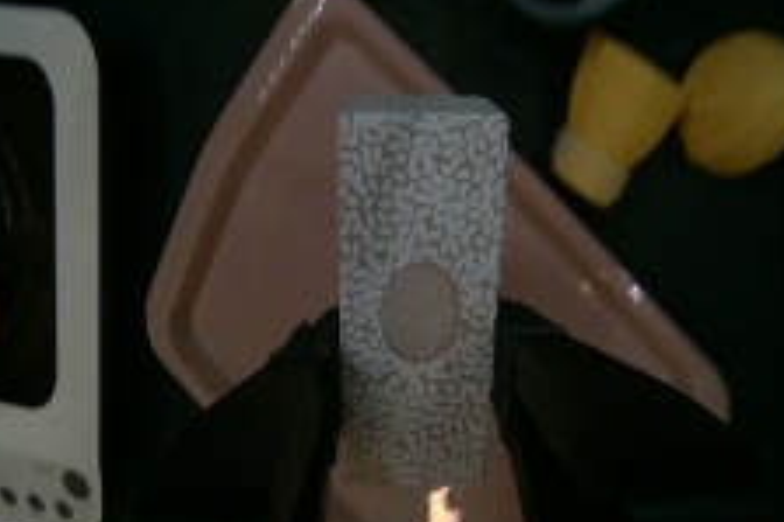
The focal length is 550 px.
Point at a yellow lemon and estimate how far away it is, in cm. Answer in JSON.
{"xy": [747, 99], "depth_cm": 19.0}
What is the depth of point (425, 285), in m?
0.123
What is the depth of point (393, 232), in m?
0.120
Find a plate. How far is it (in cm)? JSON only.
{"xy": [302, 218], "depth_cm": 24.5}
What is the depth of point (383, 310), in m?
0.125
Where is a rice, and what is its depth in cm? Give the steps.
Location: (411, 289)
Edge pixels: (341, 290), (495, 290)
Span in pixels = 495 - 341 = 154 px
Physical span: about 3.4 cm
Distance from the camera = focal length * physical span / span in pixels = 550 * 3.4 / 154 = 12.1 cm
